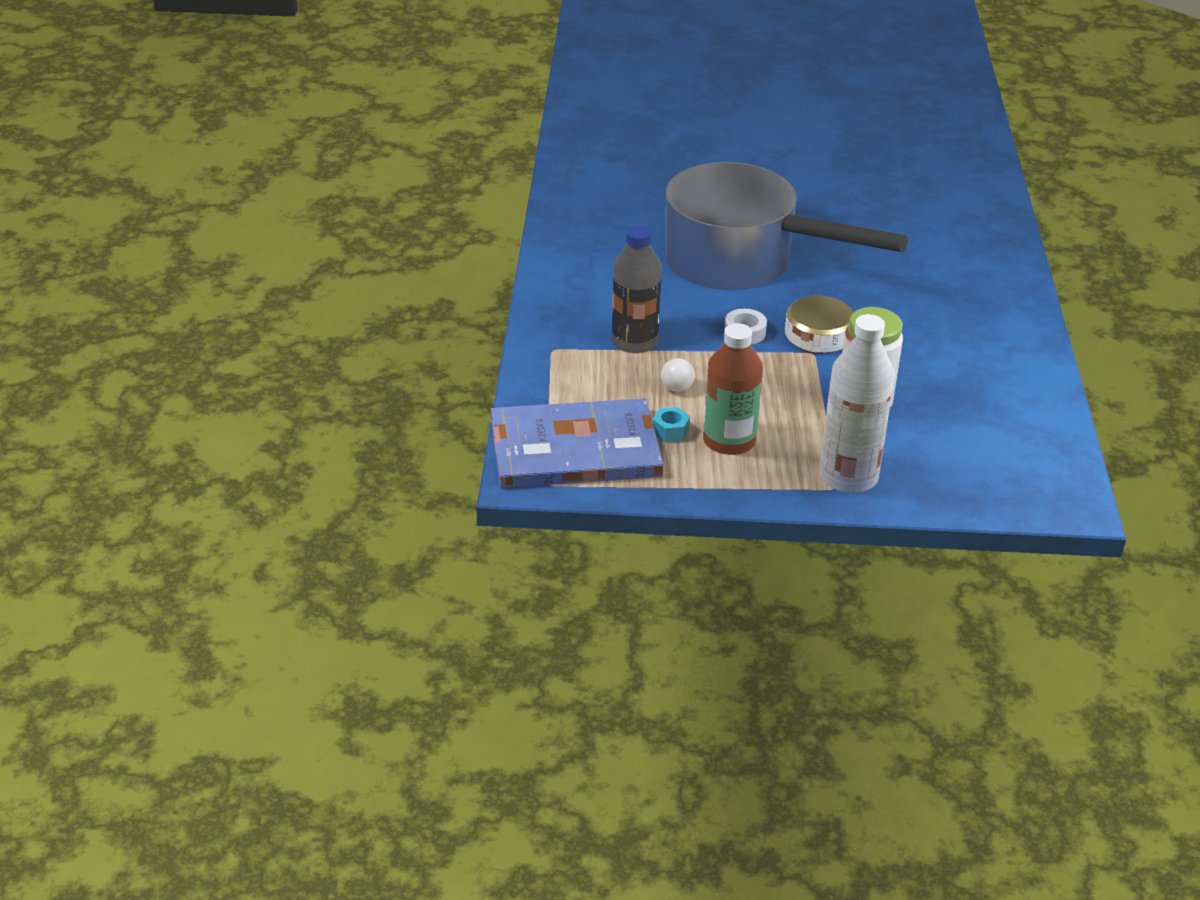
direct distance the bottle near (636, 293)–the spot at pixel (614, 292)	0.03 m
distance from the pot near (743, 206) to the can near (817, 324)	0.29 m
distance from camera to the pot near (743, 206)	2.33 m
the spot at pixel (1122, 774)–the spot at pixel (626, 263) distance	1.14 m
depth to the bottle near (636, 293)	2.06 m
sensor-to-can near (817, 324) distance	2.11 m
